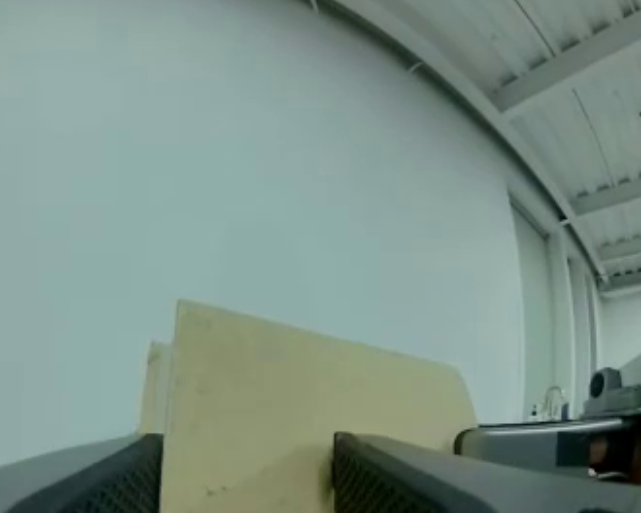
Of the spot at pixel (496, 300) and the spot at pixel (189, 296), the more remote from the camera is the spot at pixel (496, 300).
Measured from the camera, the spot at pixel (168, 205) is 64 centimeters away.
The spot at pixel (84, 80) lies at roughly 58 centimeters from the camera.
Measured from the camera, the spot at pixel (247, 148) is 82 centimeters away.
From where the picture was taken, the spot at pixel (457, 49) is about 163 centimeters away.
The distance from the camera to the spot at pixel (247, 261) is 72 centimeters.
